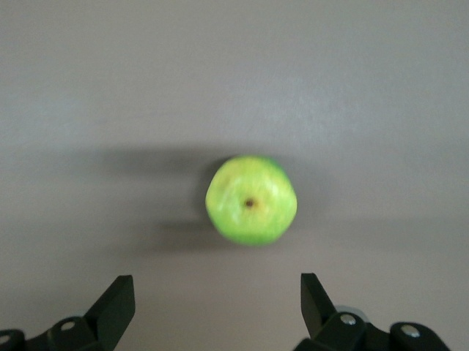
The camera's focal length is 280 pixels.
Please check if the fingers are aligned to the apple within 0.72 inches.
no
